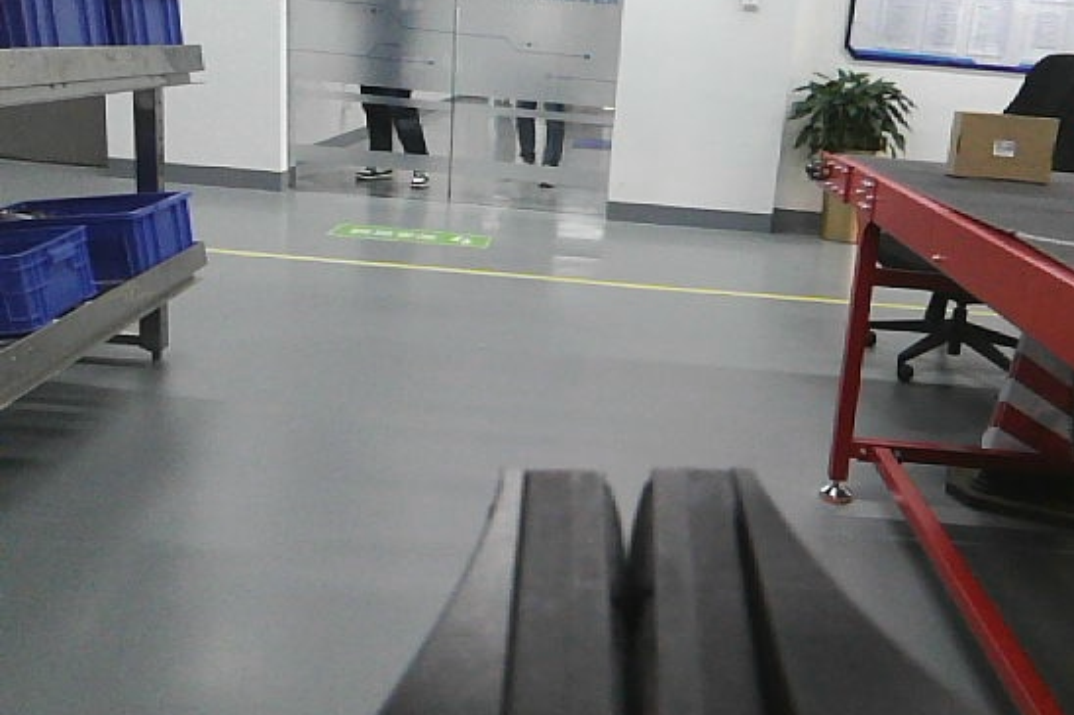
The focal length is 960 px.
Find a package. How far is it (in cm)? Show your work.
Pixel: (990, 145)
Edges: (951, 142), (1052, 151)
Apparent size = √((1052 - 951)² + (151 - 142)²) = 101 px
Physical size ≈ 23.6 cm
Distance from the camera = focal length × physical size / apparent size = 960 × 23.6 / 101 = 224.3 cm
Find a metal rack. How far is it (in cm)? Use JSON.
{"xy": [59, 73], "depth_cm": 184.0}
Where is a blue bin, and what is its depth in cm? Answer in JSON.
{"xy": [46, 267], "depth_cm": 194.8}
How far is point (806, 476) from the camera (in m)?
2.32
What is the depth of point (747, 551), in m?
0.10
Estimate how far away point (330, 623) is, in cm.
161.0
